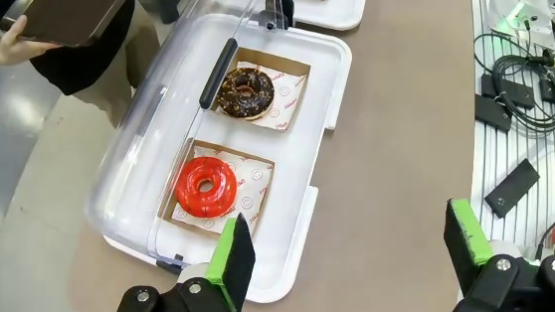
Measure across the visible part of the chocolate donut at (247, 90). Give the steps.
Actual span ≈ 8.8 cm
Opposite edges: (235, 117), (258, 70)
Span in pixels = √((258 − 235)² + (117 − 70)²) = 52 px
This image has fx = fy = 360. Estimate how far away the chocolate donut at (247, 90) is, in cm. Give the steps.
Depth = focal length × actual span / span in pixels = 360 × 8.8 / 52 = 60.9 cm
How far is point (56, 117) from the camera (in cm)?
147.7
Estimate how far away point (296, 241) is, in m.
0.474
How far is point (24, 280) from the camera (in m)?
1.094
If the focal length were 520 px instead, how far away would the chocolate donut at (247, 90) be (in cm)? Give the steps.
Depth = focal length × actual span / span in pixels = 520 × 8.8 / 52 = 88.0 cm
